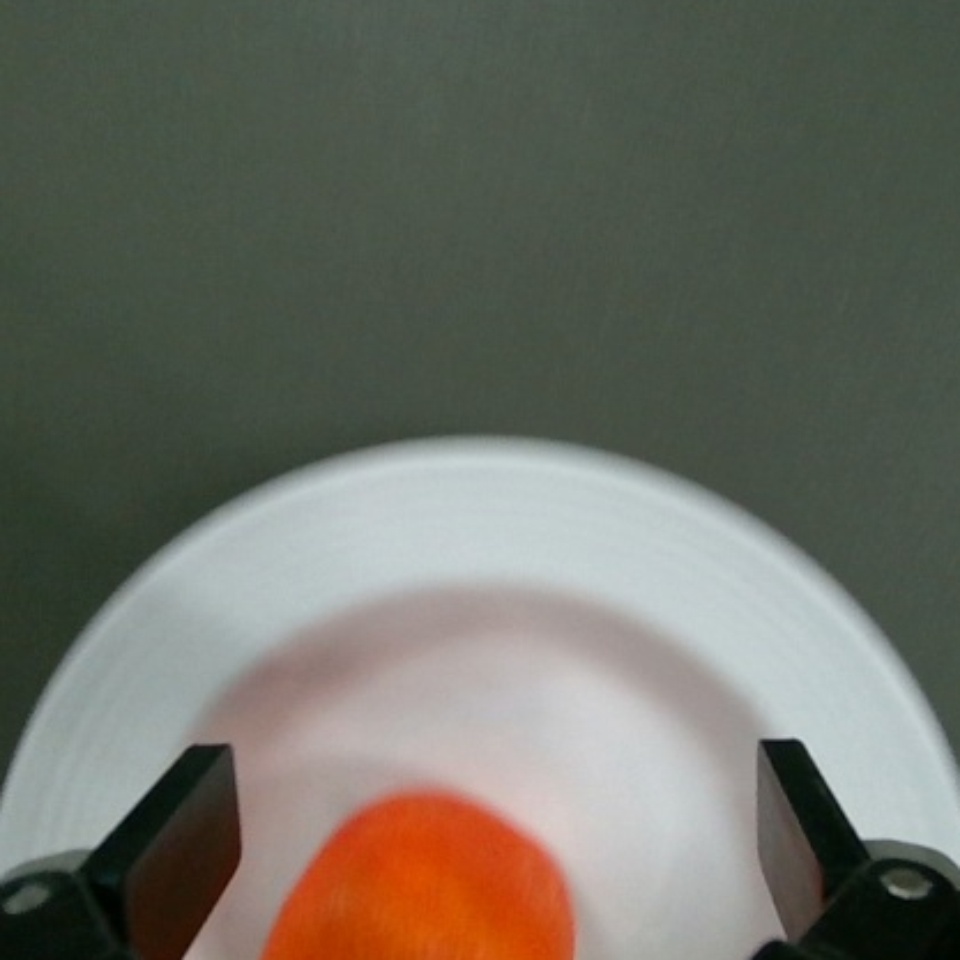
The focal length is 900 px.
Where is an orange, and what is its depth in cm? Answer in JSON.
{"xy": [417, 905], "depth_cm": 17.1}
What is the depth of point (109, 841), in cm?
11.8
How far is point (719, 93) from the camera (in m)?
0.22
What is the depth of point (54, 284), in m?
0.23
